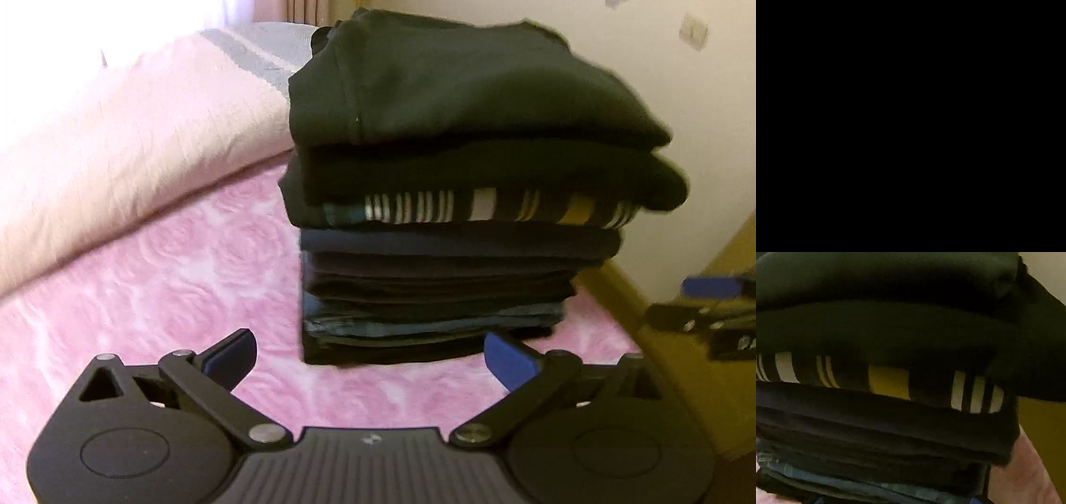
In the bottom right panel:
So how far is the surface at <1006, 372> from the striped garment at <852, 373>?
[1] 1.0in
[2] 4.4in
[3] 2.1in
2
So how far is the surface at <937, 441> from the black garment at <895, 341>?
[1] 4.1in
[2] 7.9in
1
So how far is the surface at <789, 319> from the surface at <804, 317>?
0.6in
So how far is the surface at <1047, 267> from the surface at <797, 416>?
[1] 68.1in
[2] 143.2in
1
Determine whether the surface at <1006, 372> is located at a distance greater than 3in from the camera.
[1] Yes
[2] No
1
